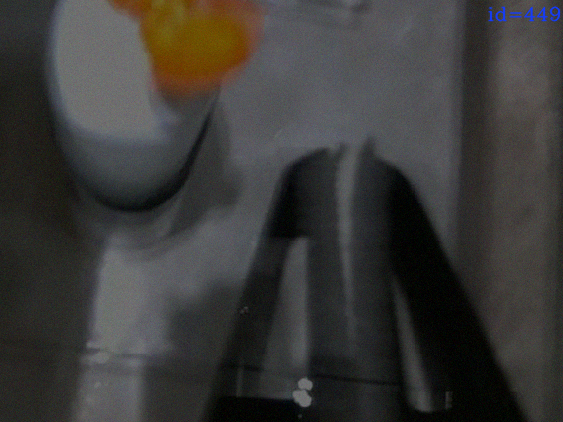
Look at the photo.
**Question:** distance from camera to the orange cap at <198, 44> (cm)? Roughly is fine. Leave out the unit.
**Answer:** 21

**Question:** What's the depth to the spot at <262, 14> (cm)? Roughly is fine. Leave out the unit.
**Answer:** 52

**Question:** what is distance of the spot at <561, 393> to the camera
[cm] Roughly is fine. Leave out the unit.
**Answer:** 46

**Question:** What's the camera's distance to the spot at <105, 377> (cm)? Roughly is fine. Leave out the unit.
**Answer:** 45

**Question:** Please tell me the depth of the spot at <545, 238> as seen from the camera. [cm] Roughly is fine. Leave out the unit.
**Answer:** 47

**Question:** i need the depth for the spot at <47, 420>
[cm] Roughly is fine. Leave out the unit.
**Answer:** 44

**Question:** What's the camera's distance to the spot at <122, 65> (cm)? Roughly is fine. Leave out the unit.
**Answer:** 23

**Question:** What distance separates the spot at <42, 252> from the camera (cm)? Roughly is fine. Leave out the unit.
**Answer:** 46

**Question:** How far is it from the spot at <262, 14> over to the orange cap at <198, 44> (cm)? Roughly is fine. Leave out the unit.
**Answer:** 33

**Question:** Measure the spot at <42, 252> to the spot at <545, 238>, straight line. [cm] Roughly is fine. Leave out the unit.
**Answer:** 31

